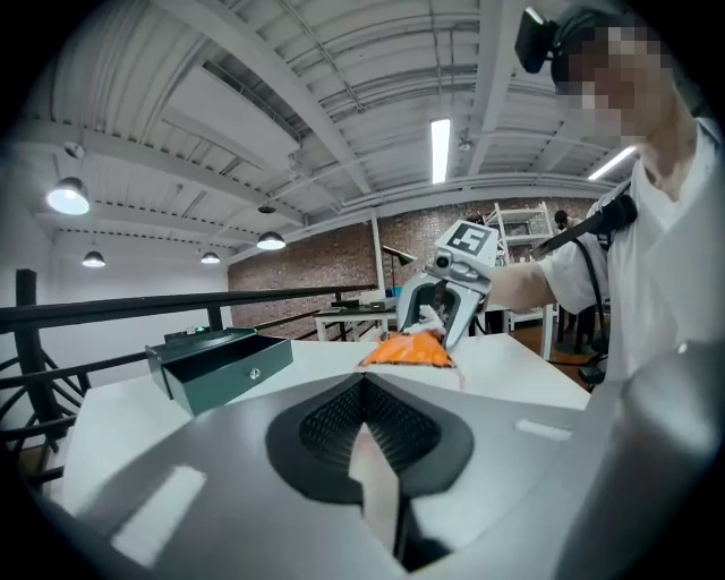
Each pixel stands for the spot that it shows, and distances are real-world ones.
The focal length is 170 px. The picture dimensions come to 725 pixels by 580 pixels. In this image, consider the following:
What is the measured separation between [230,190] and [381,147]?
2462 millimetres

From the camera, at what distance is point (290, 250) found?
164.02 inches

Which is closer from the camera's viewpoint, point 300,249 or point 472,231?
point 472,231

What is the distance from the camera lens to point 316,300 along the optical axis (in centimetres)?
385.9

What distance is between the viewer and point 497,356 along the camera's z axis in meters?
0.267

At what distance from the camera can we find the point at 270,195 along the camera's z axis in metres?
2.817

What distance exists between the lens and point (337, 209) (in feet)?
10.801

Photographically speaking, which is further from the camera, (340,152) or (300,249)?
(300,249)

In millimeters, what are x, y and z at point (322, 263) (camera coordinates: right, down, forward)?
(-955, -600, 3862)

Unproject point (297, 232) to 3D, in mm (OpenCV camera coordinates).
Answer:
(-1636, -1398, 3959)

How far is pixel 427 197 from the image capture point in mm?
2984

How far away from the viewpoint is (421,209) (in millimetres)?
3080

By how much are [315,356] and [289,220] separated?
3847 mm

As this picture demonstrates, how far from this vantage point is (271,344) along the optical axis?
1.210ft

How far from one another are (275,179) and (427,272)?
3.293 m

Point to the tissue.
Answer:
[428, 321]

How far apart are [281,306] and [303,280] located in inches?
37.24

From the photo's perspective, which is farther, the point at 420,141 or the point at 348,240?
the point at 348,240

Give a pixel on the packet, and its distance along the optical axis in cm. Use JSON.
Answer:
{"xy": [410, 352], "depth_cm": 13.3}
